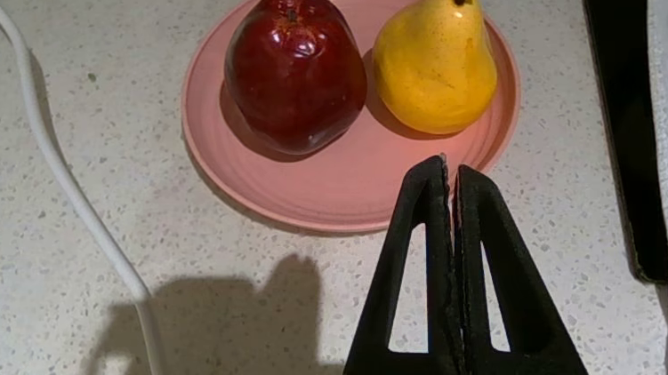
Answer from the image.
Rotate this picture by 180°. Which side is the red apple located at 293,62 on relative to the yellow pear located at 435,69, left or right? right
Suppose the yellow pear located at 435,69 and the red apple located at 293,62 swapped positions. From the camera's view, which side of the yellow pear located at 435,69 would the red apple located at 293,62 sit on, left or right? right
